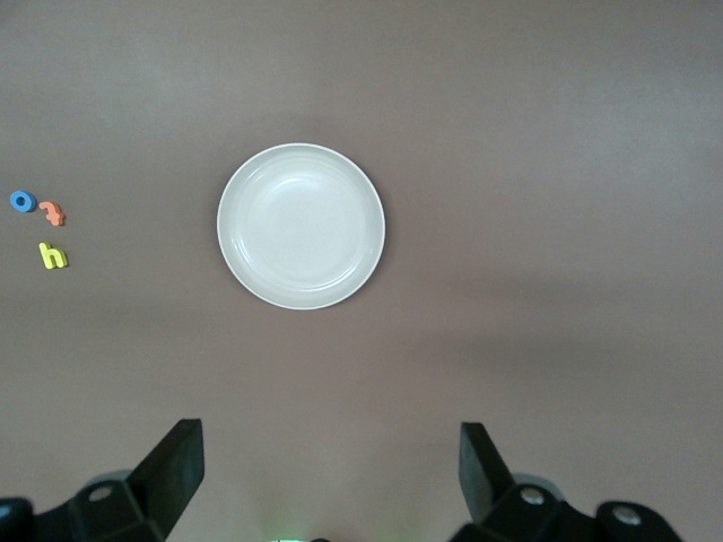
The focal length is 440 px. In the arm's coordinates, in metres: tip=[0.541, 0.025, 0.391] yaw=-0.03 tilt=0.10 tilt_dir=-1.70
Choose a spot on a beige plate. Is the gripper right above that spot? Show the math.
Beige plate: pixel (301, 227)
Spot straight below the gripper: (355, 254)
Gap right in the image ≈ -0.067 m
Gap up in the image ≈ 0.033 m
Image right, in the arm's axes = (cos(yaw), sin(yaw)) = (cos(-0.03), sin(-0.03)) = (1.000, -0.030)
Image up, in the arm's axes = (-sin(yaw), cos(yaw)) = (0.030, 1.000)
Move = gap right · image right + gap up · image up = -0.067 · (1.000, -0.030) + 0.033 · (0.030, 1.000) = (-0.066, 0.035) m
New position = tip + move = (0.541, 0.025) + (-0.066, 0.035) = (0.475, 0.060) m
Distance to move = √((-0.066)² + 0.035²) = 0.075 m
Lined up (within 0.02 m)? 0.075 ≥ 0.02, so no
